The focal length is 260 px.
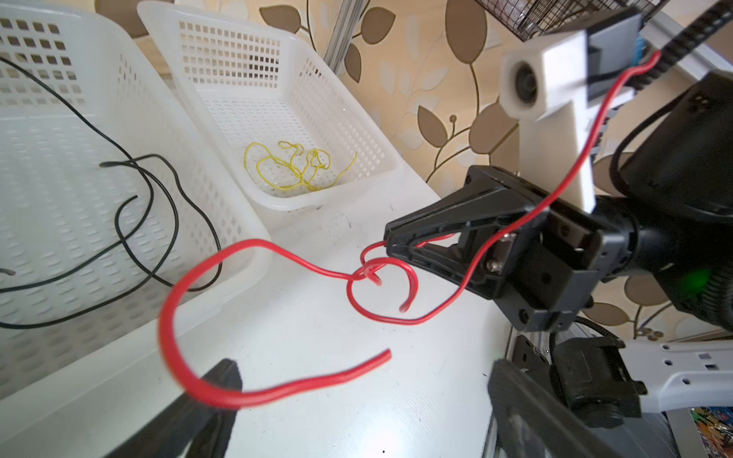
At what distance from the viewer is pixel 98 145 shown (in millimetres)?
302

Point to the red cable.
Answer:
[254,244]

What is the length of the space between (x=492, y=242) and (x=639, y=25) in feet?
0.350

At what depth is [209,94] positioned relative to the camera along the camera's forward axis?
43.3 centimetres

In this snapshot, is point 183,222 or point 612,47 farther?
point 183,222

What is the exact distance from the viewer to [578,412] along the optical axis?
1.008ft

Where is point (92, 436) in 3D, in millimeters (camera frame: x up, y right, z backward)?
(-147, -206, -192)

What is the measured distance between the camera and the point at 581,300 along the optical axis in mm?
135

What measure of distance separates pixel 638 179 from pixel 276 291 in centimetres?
33.8

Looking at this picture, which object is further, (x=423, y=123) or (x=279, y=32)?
(x=423, y=123)

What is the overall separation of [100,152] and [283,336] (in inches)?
11.66

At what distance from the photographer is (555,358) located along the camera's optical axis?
351 mm

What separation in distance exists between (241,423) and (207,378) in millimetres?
206

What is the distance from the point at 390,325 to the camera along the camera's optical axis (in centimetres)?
36.6

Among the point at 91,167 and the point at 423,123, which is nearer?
the point at 91,167

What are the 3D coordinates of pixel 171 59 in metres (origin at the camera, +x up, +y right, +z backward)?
(0.183, -0.226, -0.296)

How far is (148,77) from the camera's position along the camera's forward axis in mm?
267

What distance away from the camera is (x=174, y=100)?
0.265 meters
